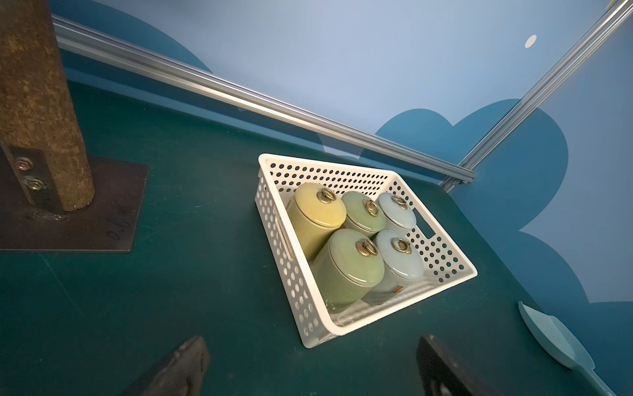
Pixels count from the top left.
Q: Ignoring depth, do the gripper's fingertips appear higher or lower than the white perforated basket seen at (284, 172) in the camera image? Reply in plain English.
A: In the camera image, the gripper's fingertips appear lower than the white perforated basket seen at (284, 172).
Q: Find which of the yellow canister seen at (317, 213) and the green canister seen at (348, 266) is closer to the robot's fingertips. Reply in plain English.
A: Nearer: the green canister
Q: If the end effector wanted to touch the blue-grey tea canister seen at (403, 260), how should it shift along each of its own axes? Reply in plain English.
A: Move the gripper 11.8 cm to the right, 9.2 cm down and 16.8 cm forward.
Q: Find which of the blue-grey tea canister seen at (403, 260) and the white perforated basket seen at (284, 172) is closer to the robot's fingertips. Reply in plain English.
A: Nearer: the blue-grey tea canister
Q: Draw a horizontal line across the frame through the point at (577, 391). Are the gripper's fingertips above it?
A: Yes.
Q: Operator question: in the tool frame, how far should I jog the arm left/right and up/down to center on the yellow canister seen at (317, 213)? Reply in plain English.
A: The alignment correction needed for the yellow canister seen at (317, 213) in the gripper's own frame is 0.7 cm to the right and 3.9 cm down.
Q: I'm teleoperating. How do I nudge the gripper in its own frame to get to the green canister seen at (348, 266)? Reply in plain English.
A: The TCP reaches the green canister seen at (348, 266) after a tool-frame translation of 4.0 cm to the right, 7.3 cm down and 13.4 cm forward.
